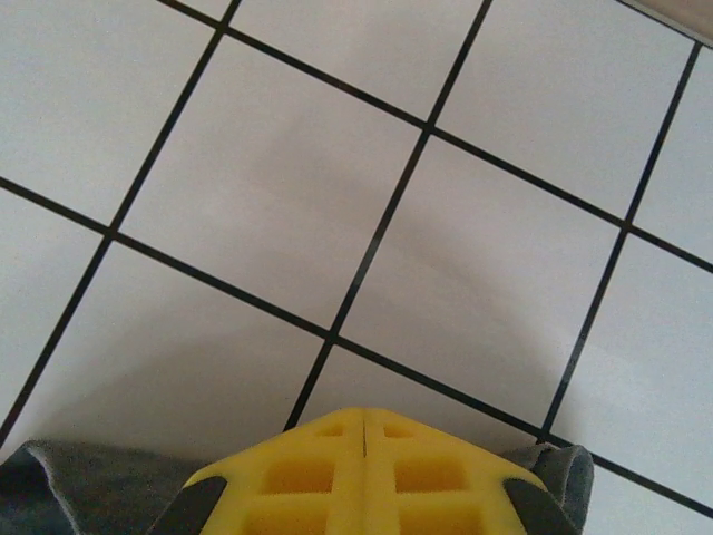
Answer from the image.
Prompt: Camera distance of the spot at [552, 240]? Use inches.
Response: ~8 in

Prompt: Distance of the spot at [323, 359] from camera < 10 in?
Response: yes

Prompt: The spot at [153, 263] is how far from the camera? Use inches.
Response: ~7 in

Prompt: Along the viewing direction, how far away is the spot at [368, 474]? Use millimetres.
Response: ~65 mm

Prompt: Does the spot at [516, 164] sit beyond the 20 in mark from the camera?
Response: no

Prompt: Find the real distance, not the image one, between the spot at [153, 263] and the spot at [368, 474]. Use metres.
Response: ~0.15 m

